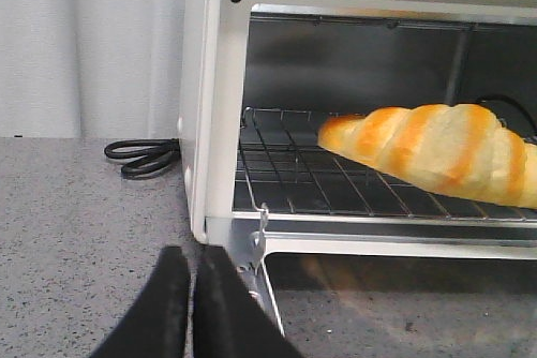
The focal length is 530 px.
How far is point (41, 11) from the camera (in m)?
0.569
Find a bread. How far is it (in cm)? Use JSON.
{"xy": [455, 150], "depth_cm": 31.9}
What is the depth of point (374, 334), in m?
0.318
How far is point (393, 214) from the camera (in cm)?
38.4
